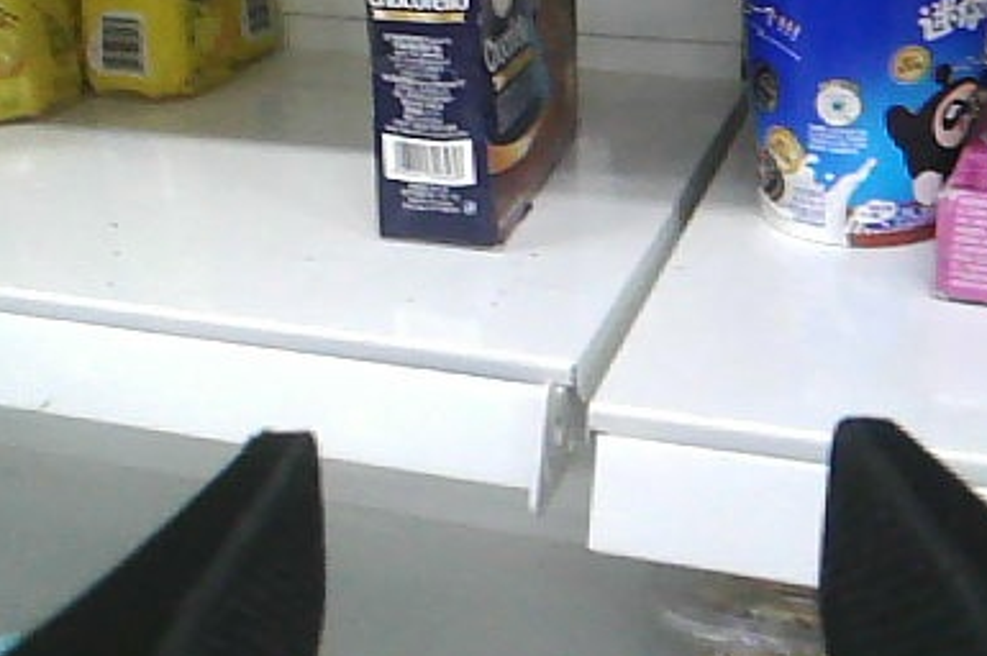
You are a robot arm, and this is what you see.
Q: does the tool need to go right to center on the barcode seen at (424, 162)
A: No
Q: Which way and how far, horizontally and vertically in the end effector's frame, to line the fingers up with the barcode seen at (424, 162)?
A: Left 1.8 inches / down 2.6 inches
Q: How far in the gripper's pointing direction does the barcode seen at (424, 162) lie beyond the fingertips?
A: Approximately 11.5 inches
